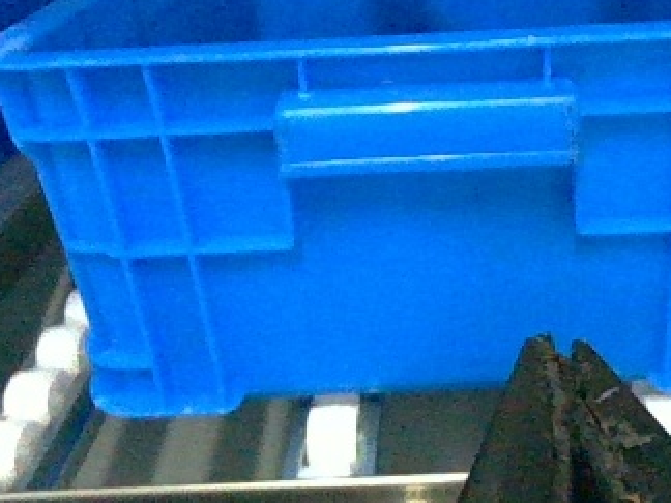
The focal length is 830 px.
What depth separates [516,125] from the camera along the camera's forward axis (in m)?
0.27

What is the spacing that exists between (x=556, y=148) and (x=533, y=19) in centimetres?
43.2

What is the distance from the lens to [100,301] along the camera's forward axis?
1.141ft

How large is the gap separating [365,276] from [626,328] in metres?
0.11

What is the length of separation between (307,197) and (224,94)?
0.05 metres

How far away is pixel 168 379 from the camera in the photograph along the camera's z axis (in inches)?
14.12

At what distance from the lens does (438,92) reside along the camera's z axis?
27.2cm

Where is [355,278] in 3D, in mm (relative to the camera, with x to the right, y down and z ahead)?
(8, 10, 323)

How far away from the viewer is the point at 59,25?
345 mm

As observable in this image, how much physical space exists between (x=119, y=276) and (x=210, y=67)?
0.10 meters

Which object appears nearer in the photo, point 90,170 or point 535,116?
point 535,116

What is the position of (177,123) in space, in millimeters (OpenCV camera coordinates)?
(-54, -45, 294)

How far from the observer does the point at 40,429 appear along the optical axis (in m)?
0.40

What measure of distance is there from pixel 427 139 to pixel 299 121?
43 millimetres

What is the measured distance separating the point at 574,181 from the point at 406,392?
0.404ft

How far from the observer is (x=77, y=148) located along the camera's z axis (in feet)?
1.01

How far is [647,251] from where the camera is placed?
0.31 meters

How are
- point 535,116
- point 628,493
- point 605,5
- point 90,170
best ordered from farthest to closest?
point 605,5 > point 90,170 > point 535,116 > point 628,493

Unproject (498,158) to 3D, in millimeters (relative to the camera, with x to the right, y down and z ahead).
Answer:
(54, -32, 273)

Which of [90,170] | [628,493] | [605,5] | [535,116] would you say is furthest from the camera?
[605,5]

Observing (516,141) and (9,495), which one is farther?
(9,495)

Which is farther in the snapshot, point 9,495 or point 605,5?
point 605,5

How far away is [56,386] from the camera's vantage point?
1.372 ft
